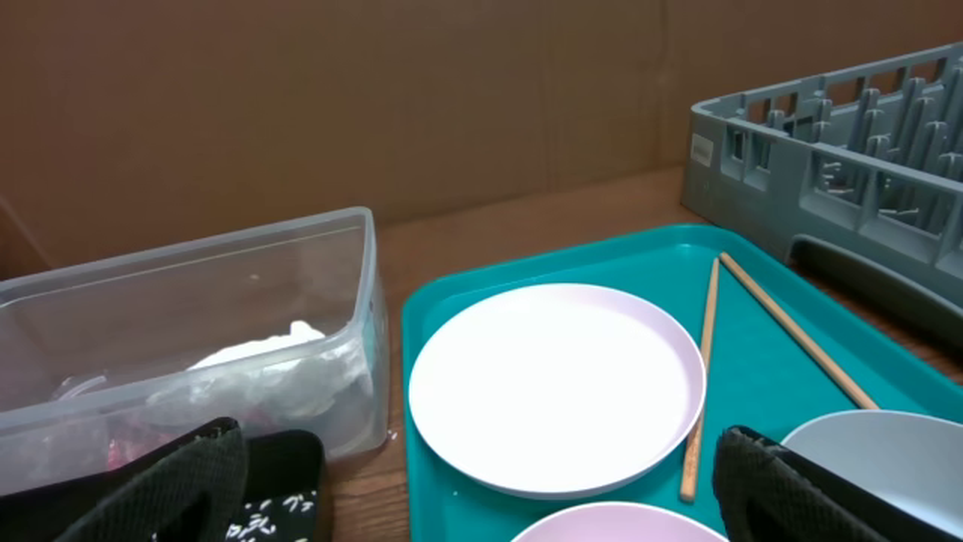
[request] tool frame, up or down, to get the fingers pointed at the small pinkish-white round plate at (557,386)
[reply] down
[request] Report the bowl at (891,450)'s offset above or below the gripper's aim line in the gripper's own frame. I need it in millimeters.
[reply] down: 98
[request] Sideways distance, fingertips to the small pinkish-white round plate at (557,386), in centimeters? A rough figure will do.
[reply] right: 5
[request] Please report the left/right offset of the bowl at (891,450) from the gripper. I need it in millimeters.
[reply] right: 187
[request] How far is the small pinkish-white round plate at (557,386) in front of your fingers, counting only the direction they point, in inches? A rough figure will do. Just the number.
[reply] 7
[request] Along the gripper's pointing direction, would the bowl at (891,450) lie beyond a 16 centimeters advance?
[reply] No.
